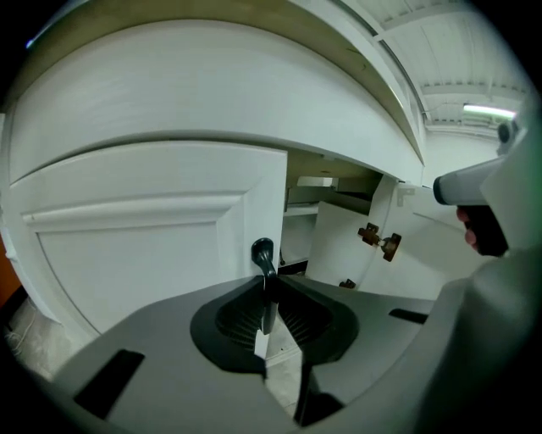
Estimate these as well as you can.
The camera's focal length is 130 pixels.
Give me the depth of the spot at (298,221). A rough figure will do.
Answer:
69 cm from the camera.
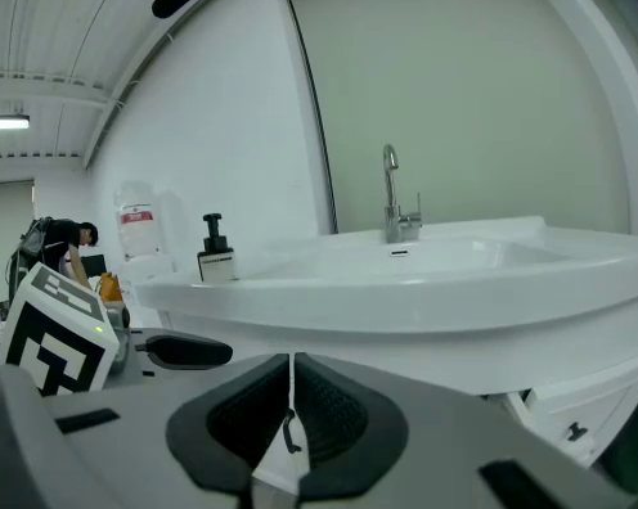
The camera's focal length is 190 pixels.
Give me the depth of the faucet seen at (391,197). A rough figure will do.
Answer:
54 cm from the camera.
